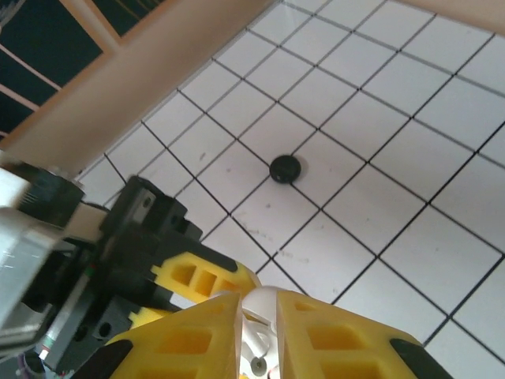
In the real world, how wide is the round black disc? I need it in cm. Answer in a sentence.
I'd estimate 4.7 cm.
